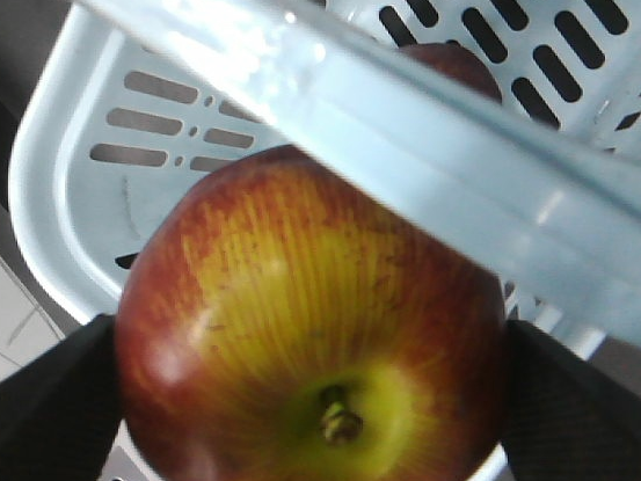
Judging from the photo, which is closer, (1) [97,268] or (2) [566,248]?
(2) [566,248]

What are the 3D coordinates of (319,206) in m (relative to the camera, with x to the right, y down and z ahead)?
(0.000, -0.005, 0.093)

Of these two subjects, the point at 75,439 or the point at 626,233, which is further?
the point at 75,439

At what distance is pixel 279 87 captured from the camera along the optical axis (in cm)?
7.2

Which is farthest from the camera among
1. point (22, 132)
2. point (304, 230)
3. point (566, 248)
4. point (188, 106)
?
point (188, 106)

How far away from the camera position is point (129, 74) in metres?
0.225

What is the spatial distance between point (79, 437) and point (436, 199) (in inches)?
2.83

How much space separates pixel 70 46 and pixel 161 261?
0.142 meters

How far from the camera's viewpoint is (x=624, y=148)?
0.675 ft

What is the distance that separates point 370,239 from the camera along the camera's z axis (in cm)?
9.2

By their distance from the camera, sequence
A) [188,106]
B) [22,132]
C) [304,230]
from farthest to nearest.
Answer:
[188,106] > [22,132] > [304,230]

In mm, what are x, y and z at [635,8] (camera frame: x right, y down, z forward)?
(138, -102, 250)

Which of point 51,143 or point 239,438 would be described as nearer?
point 239,438

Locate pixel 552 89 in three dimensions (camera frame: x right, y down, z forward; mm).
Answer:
(110, -71, 271)

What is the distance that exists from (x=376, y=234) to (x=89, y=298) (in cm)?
15.7

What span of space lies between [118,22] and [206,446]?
6.7 cm

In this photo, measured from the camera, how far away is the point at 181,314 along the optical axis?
9.4 cm

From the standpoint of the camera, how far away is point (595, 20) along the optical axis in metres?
0.259

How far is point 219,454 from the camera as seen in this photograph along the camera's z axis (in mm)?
97

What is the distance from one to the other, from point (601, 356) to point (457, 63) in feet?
0.564

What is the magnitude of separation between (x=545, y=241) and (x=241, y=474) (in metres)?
0.064

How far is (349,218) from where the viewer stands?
92 mm

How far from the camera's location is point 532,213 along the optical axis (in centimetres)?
6.7
